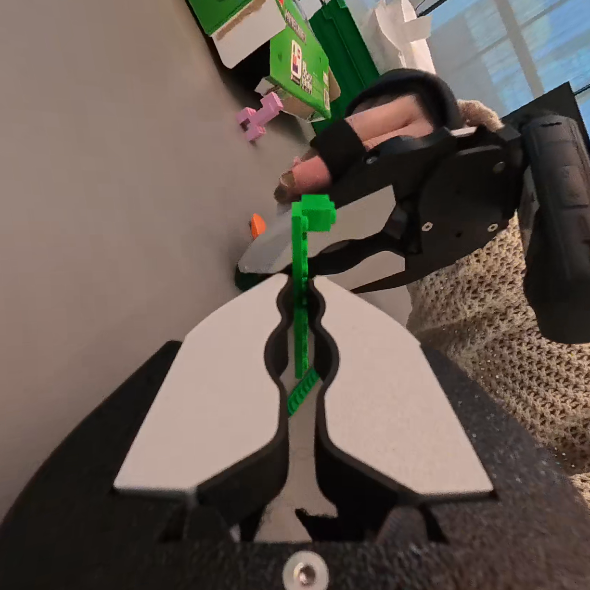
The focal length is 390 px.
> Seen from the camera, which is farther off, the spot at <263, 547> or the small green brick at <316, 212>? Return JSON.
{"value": "small green brick at <316, 212>"}
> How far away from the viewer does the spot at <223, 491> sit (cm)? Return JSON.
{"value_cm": 6.4}
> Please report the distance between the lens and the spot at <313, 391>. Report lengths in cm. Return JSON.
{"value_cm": 25.2}
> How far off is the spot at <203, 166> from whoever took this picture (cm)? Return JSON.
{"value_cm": 25.3}
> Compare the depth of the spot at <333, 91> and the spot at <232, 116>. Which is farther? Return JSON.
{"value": "spot at <333, 91>"}
